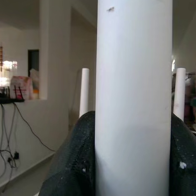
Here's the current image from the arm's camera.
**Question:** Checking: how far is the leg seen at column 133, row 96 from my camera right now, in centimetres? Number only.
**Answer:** 6.1

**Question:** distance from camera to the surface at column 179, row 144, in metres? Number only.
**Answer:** 0.064

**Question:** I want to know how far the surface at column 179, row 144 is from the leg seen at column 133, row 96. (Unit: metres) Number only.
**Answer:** 0.026

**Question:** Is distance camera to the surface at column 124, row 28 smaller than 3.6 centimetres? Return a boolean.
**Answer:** False

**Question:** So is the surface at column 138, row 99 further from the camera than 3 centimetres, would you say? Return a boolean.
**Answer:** True

